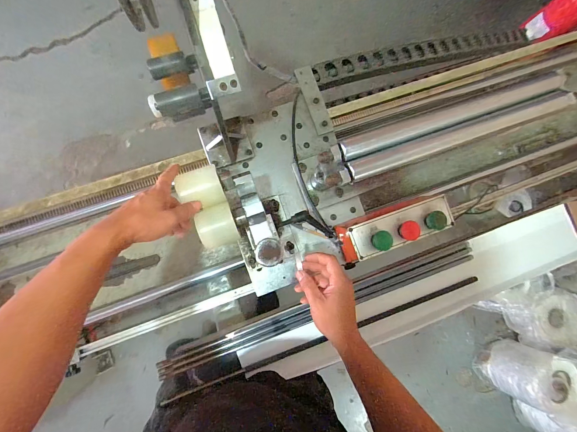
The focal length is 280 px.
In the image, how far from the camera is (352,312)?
44.8 centimetres

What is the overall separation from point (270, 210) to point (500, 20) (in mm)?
1576

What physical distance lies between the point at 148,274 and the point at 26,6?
155.6cm

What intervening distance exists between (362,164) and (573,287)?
172.0 cm

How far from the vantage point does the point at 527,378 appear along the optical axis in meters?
1.183

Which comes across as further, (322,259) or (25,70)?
(25,70)

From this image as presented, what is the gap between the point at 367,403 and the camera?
0.419 m

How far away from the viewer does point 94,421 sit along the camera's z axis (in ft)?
3.952

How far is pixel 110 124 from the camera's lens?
53.20 inches

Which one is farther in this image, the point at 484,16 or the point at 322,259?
the point at 484,16

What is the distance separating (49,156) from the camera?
4.280ft

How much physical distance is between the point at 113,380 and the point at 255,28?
2057mm

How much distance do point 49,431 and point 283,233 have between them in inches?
56.77

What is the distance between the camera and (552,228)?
74.2 cm

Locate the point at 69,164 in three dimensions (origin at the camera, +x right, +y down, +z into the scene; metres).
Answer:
(-1.038, -0.247, 1.313)

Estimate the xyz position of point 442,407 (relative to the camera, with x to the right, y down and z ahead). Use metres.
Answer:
(0.765, 0.957, 1.400)

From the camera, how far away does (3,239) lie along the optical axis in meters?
0.650

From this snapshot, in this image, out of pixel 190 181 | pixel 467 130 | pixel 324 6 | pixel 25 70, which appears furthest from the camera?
pixel 324 6

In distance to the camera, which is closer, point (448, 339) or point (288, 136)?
point (288, 136)

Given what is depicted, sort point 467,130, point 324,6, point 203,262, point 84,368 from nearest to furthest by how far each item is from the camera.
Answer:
1. point 467,130
2. point 203,262
3. point 84,368
4. point 324,6

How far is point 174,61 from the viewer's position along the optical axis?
45.2 cm

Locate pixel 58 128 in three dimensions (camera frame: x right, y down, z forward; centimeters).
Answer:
(-109.7, -41.6, 131.8)

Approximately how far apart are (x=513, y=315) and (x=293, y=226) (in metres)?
1.350
